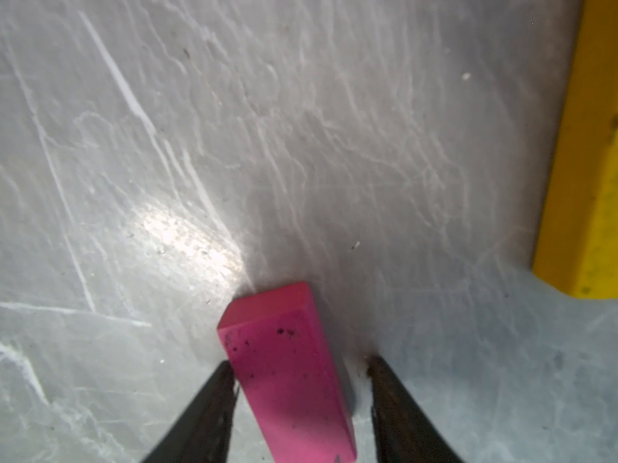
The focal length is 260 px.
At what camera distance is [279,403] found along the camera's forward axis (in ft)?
0.274

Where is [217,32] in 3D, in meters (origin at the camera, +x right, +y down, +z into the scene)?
(-0.024, -0.049, 0.067)

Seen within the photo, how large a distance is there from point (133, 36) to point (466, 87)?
0.091 metres

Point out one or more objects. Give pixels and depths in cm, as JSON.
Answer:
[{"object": "pink block", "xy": [293, 401], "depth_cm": 8.3}]

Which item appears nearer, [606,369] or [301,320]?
[301,320]

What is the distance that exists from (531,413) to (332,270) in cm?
9.5

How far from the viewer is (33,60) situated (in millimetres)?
70

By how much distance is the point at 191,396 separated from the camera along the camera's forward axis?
4.08 inches

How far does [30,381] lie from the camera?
0.339ft

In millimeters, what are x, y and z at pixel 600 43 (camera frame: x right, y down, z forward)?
(68, -40, 60)

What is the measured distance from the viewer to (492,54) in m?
0.068

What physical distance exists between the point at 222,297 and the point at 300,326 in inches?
1.26

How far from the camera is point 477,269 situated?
8.5cm

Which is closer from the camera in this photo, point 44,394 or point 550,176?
point 550,176

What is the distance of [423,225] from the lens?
0.082 meters

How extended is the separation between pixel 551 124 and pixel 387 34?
0.168 ft

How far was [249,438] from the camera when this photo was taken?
0.359 feet

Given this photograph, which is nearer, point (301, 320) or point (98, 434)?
point (301, 320)
